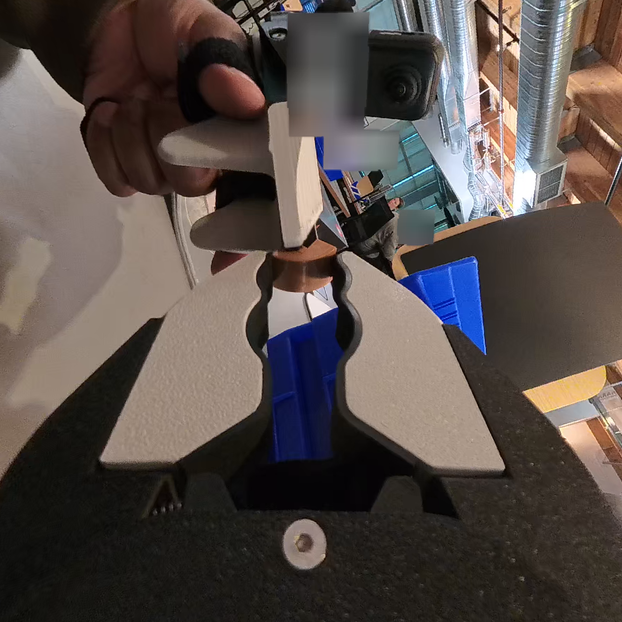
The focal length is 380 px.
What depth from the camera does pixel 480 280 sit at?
66.4cm

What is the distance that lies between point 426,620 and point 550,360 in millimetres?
668

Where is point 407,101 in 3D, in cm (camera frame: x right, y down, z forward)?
(5.6, -12.4, 21.4)

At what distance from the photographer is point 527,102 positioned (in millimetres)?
3486

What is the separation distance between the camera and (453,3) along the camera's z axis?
4567 millimetres

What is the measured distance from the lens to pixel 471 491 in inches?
2.50

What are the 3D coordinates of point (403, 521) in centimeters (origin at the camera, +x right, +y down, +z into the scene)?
(1.3, 2.9, 5.5)

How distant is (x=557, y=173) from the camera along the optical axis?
4.080 m

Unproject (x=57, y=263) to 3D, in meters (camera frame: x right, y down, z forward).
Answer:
(-0.147, -0.029, 0.215)

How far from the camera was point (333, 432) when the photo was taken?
82 mm

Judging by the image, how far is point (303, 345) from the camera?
353 millimetres

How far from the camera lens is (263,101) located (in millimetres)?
143

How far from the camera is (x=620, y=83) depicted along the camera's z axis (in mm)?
3363

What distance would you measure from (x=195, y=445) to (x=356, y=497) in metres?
0.233

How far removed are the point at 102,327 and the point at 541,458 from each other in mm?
231
